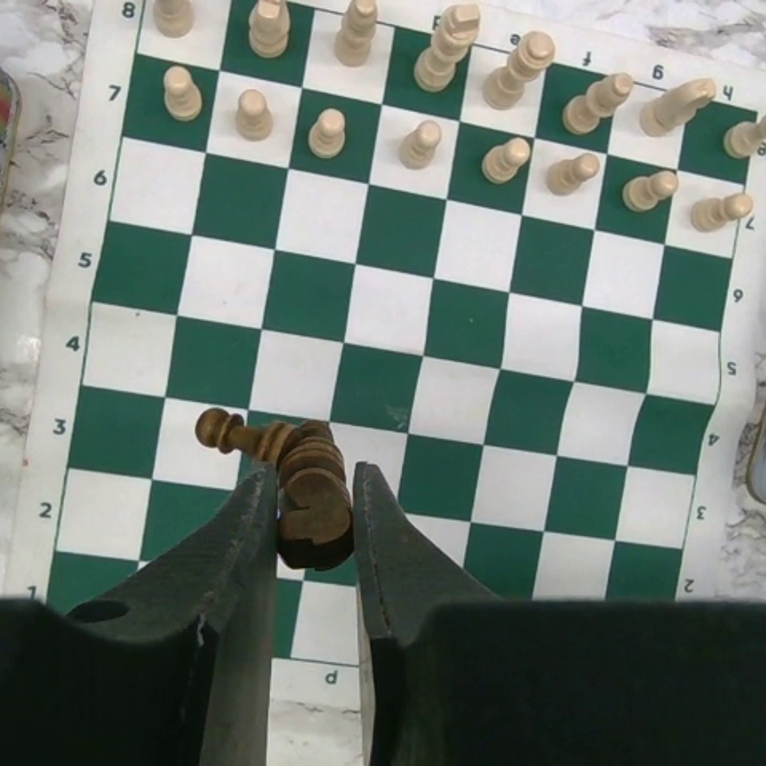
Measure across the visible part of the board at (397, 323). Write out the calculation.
True size ~ 33.2 cm
Opposite edges: (52, 280), (750, 367)
Size in pixels = sqrt((750 - 52)**2 + (367 - 280)**2) = 703 px
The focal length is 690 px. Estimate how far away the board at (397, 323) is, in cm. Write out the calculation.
Distance from the camera = focal length * true size / size in pixels = 690 * 33.2 / 703 = 32.6 cm
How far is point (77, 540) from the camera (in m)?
0.303
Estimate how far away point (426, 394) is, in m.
0.321
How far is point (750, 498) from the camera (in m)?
0.347
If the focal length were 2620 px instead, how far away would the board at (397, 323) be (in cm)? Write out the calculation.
Distance from the camera = focal length * true size / size in pixels = 2620 * 33.2 / 703 = 123.7 cm
